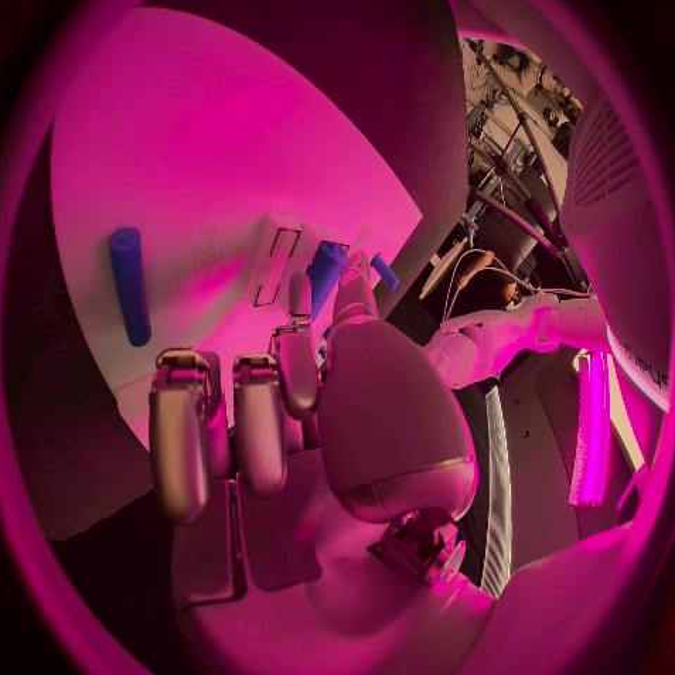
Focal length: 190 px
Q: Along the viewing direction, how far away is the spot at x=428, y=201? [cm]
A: Roughly 26.0 cm
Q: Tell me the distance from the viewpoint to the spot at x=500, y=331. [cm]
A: Roughly 30.7 cm
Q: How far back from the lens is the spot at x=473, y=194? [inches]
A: Roughly 18.4 in
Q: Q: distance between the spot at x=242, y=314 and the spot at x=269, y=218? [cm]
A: Roughly 7.1 cm
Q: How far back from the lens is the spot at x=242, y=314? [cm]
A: Roughly 14.4 cm
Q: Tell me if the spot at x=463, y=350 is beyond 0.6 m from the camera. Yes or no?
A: No
